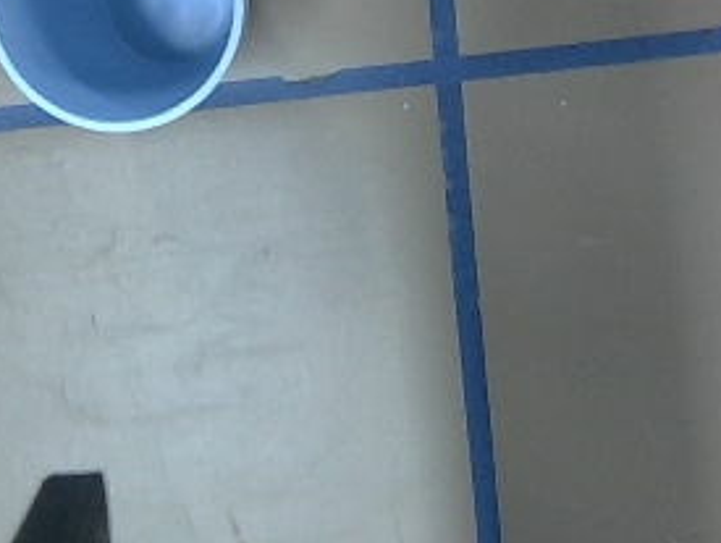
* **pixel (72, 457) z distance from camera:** 50.7 centimetres.
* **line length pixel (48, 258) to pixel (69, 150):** 4.4 centimetres.
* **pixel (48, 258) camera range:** 48.6 centimetres.
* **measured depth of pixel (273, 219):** 48.2 centimetres.
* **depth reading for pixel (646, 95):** 46.9 centimetres.
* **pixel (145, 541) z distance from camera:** 51.5 centimetres.
